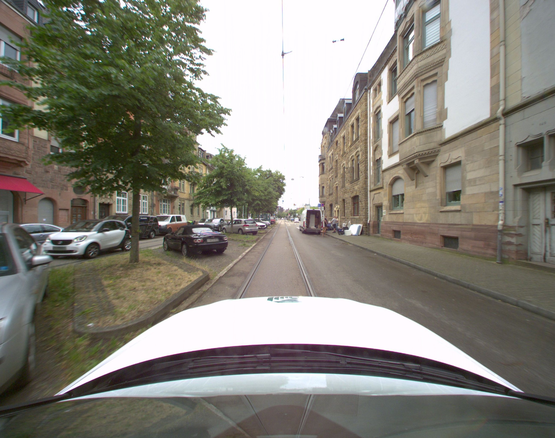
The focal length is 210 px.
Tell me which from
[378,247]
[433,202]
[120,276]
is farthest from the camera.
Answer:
[378,247]

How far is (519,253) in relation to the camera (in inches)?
245

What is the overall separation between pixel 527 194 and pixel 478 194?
1266mm

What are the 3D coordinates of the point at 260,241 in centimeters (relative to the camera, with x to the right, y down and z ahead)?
(-141, 158, 1411)

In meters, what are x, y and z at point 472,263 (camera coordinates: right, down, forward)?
(6.14, 1.45, 6.68)

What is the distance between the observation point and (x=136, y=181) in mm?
5189

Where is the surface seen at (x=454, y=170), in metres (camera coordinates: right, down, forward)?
(7.24, -1.95, 8.70)

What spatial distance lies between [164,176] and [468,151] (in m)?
10.5

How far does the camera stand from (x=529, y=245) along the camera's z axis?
6.13m

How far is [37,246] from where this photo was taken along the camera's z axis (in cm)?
364

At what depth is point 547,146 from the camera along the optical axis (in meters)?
5.53

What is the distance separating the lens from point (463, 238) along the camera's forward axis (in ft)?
26.2

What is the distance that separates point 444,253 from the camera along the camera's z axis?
8466 millimetres

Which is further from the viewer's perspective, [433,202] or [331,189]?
[331,189]

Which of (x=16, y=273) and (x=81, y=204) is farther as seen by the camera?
(x=81, y=204)

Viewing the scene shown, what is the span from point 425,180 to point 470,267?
208 inches

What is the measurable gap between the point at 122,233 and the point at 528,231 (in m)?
15.2

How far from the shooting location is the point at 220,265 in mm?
6556

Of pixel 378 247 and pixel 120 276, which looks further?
pixel 378 247

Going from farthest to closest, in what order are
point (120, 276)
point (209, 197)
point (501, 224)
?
point (209, 197) → point (501, 224) → point (120, 276)

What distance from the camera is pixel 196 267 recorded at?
560cm

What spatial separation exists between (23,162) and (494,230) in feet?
72.0

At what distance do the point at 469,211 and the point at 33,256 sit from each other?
11.3m
